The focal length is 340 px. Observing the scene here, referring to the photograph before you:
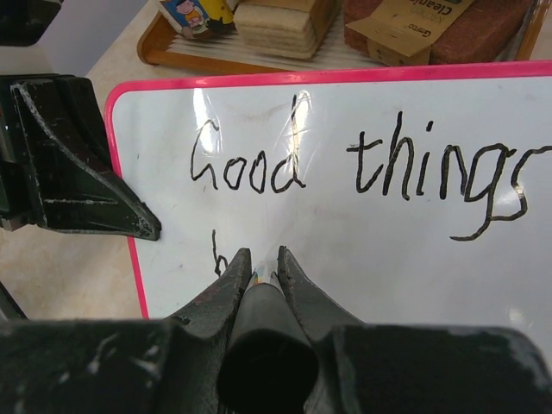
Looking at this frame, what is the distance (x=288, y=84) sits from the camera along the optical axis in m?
0.17

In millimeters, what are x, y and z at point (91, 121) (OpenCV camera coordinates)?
(-130, -63, 237)

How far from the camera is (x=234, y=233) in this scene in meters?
0.21

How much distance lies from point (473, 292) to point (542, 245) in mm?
36

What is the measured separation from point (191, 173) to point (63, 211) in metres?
0.11

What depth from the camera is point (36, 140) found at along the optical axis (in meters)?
0.21

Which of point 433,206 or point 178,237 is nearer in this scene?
point 433,206

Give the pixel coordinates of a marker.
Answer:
[263,336]

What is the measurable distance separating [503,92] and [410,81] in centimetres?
3.6

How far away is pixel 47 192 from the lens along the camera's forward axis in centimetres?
22.8

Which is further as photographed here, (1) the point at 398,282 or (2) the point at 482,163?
(1) the point at 398,282

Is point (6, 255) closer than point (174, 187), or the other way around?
point (174, 187)

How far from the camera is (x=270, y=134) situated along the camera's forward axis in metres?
0.18

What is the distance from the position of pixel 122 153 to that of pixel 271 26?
255 millimetres

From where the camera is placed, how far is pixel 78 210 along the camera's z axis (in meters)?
0.24

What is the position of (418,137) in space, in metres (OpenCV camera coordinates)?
(0.065, -0.033, 0.153)

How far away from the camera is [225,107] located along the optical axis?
18.7 cm

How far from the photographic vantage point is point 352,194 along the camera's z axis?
0.17 metres
